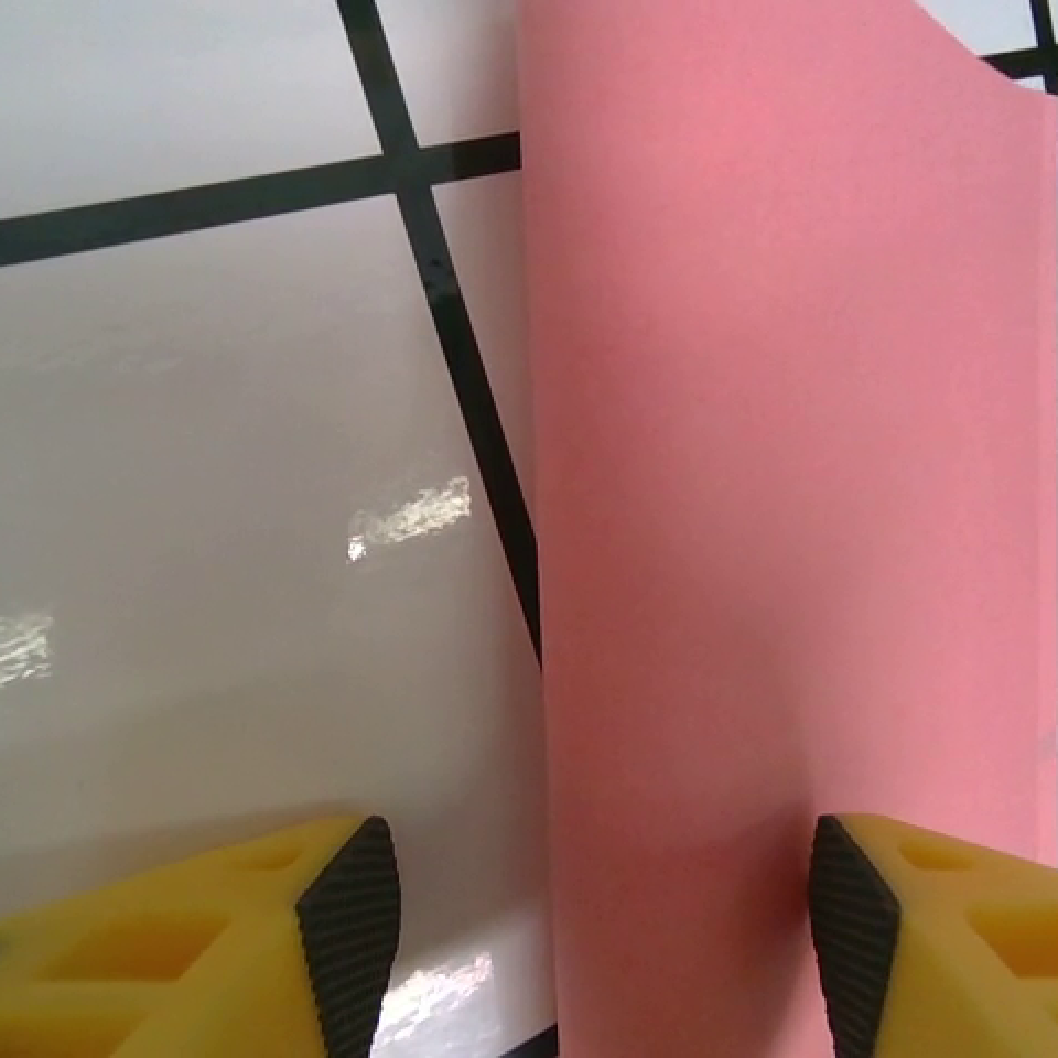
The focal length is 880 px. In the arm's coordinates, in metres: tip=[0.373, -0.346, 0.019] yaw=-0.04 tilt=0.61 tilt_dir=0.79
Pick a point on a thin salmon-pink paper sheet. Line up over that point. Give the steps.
Thin salmon-pink paper sheet: pixel (792, 203)
Going straight down, the gripper lands at: (577, 831)
Offset right in the image ≈ 0.026 m
Offset up in the image ≈ 0.074 m
Image right, in the arm's axes = (cos(yaw), sin(yaw)) = (cos(-0.04), sin(-0.04)) = (0.999, -0.040)
Image up, in the arm's axes = (-sin(yaw), cos(yaw)) = (0.040, 0.999)
Move = offset right × image right + offset up × image up = 0.026 × (0.999, -0.040) + 0.074 × (0.040, 0.999) = (0.029, 0.073) m
Goal = tip + move = (0.373, -0.346) + (0.029, 0.073) = (0.402, -0.273) m
Length of the move = √(0.029² + 0.073²) = 0.079 m
Lined up before moving (within 0.02 m)? 0.079 ≥ 0.02, so no
